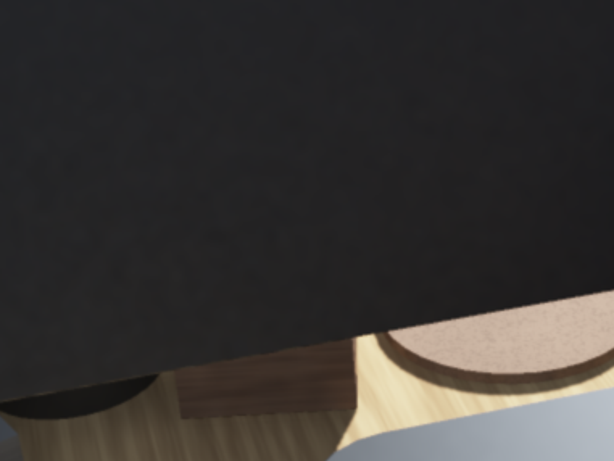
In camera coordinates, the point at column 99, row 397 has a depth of 486 mm.
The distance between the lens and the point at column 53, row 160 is 297 mm.
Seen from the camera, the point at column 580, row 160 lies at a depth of 321 mm.
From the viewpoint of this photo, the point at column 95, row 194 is 302 mm away.
